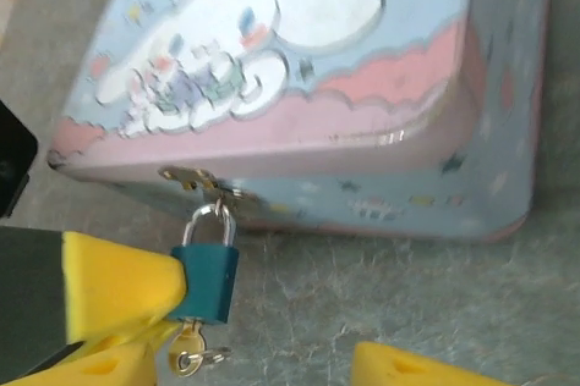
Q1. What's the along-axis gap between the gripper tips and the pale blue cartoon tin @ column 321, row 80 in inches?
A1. ~2.0 inches

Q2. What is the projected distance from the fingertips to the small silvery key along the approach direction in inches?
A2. ~1.6 inches

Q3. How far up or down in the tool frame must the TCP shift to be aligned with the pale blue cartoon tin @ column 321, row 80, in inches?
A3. 1.7 inches up

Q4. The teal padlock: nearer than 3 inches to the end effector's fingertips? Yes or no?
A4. yes

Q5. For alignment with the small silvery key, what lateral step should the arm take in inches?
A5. 0.8 inches left

